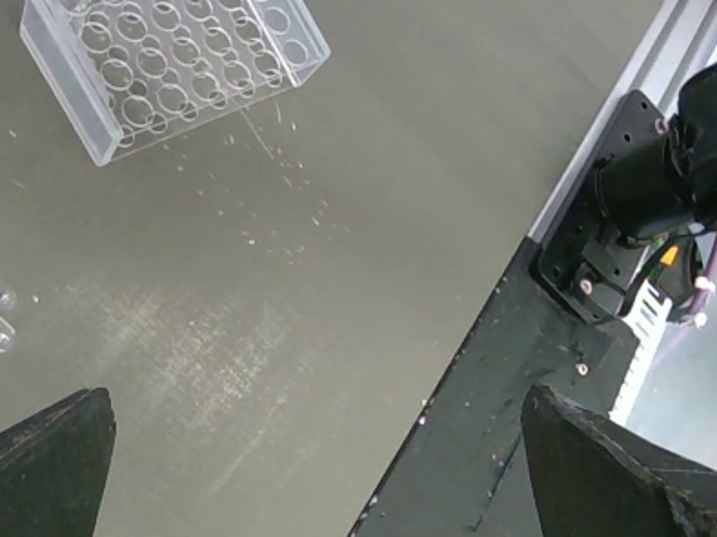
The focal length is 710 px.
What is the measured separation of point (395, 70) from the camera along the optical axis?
17.93 inches

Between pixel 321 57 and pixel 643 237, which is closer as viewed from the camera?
pixel 321 57

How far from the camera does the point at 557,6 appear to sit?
0.558 meters

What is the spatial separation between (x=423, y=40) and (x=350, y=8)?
0.180 ft

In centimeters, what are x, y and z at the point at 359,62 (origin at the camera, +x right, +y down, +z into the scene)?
(0.0, -12.4, 44.2)

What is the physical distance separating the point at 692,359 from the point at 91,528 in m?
0.497

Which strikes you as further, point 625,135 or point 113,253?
point 625,135

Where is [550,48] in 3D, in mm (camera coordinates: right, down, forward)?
(139, -160, 540)

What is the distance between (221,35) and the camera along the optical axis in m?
0.394

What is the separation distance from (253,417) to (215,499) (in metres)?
0.044

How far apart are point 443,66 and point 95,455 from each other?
397mm

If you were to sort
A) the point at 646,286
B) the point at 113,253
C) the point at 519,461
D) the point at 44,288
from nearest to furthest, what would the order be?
1. the point at 44,288
2. the point at 113,253
3. the point at 519,461
4. the point at 646,286

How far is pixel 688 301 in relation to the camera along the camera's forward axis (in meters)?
0.544

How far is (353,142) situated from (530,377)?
18.0 centimetres

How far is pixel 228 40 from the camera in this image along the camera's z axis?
1.297ft

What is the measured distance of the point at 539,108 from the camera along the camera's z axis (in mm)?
517

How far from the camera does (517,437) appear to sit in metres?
0.427

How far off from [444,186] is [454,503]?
0.191 metres

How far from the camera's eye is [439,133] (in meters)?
0.461

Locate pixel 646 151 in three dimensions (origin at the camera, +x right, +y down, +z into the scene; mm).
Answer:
(185, -74, 475)

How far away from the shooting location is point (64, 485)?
116 millimetres

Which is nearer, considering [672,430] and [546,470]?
[546,470]

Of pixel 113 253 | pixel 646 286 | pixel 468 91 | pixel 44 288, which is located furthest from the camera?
pixel 646 286
